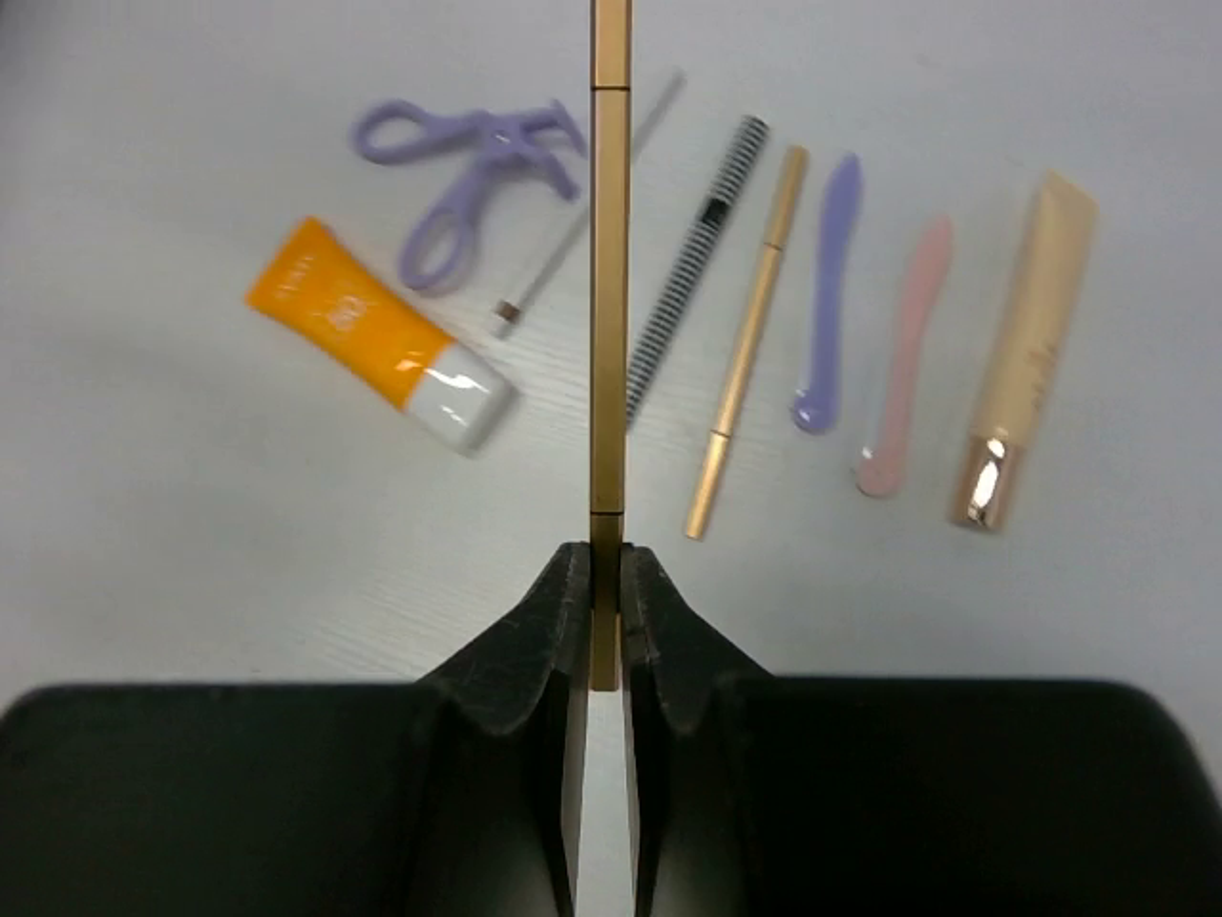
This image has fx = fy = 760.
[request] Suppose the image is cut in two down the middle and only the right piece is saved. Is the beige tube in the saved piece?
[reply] yes
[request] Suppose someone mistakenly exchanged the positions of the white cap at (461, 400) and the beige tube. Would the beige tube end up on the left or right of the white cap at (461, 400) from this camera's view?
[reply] left
